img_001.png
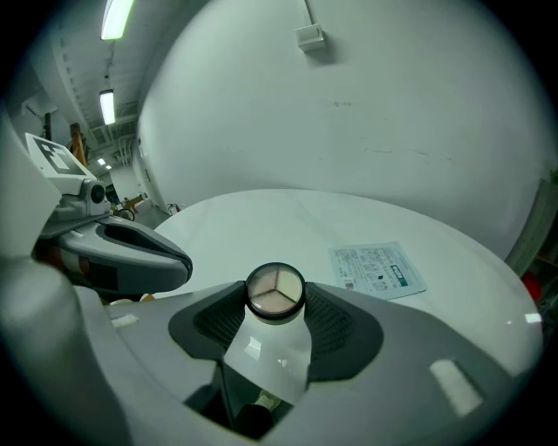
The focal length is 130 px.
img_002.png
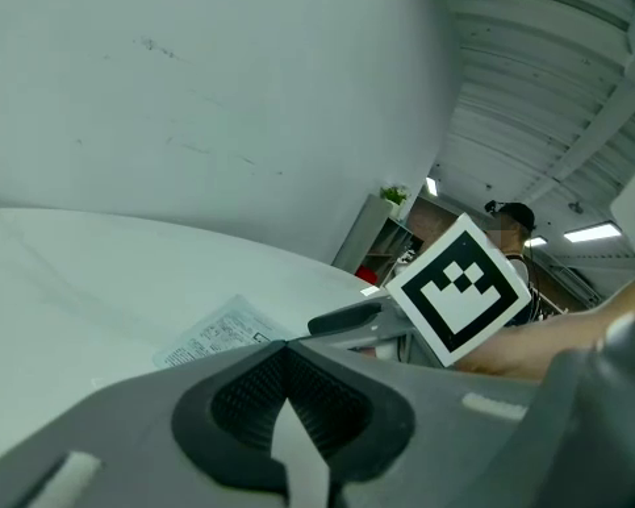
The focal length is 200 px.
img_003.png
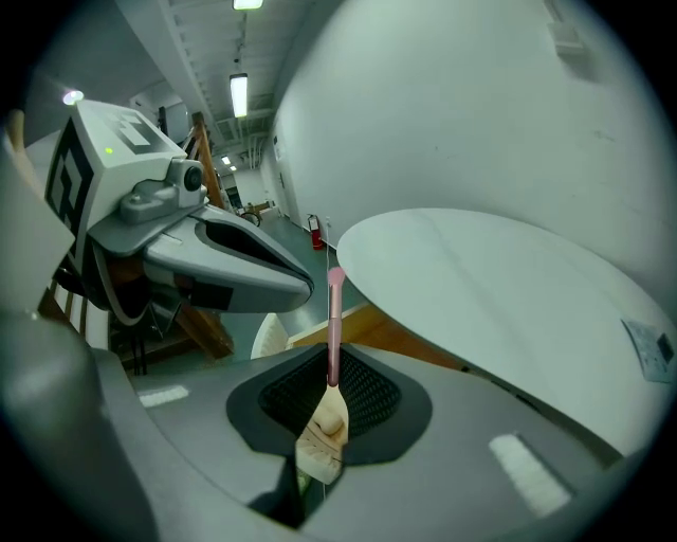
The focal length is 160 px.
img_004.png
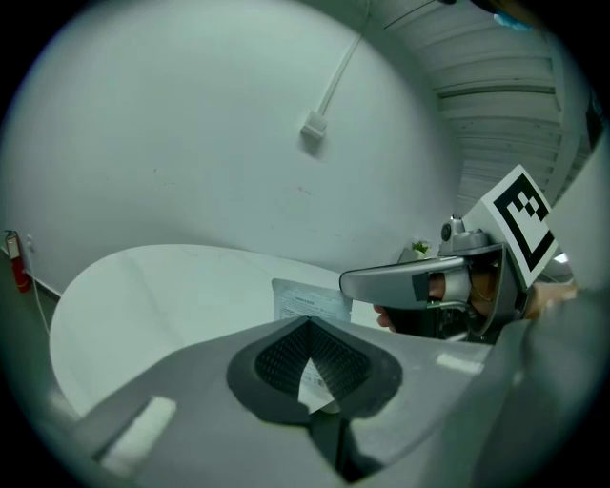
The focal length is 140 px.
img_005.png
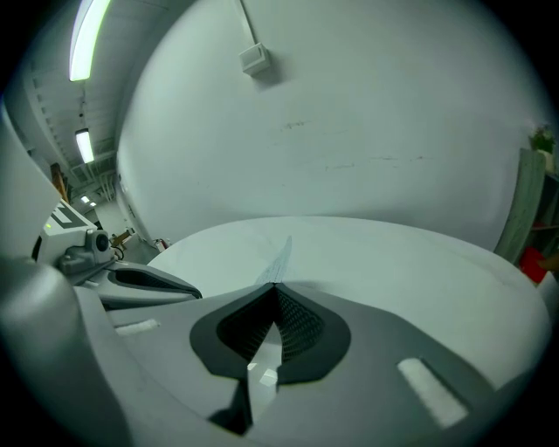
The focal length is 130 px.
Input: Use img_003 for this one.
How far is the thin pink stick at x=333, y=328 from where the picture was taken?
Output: 12 centimetres
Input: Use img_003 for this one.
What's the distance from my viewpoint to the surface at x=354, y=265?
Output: 24 centimetres
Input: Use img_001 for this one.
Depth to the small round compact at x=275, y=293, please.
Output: 10 centimetres
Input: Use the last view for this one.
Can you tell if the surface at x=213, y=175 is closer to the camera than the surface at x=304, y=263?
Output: No
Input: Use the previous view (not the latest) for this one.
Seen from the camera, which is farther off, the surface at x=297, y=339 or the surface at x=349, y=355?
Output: The surface at x=297, y=339
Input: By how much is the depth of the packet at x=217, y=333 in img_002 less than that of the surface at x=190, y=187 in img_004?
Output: 21 centimetres
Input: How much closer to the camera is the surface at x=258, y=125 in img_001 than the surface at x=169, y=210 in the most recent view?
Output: 49 centimetres
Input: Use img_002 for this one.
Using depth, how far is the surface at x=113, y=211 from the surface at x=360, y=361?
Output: 44 centimetres
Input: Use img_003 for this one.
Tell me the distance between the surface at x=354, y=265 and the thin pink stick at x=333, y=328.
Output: 14 centimetres
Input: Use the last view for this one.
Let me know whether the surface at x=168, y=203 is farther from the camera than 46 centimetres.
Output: Yes
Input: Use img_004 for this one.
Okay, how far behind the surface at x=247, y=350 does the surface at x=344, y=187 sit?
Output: 58 centimetres
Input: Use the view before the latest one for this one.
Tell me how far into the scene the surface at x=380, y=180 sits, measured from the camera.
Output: 70 centimetres
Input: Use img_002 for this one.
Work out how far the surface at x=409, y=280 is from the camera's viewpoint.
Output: 12 centimetres
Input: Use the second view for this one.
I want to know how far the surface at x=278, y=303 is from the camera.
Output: 31 centimetres
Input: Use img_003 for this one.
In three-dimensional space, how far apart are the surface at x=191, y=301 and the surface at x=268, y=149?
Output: 457 centimetres
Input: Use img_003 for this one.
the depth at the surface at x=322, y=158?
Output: 129 centimetres
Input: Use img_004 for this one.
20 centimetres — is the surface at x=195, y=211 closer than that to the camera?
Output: No
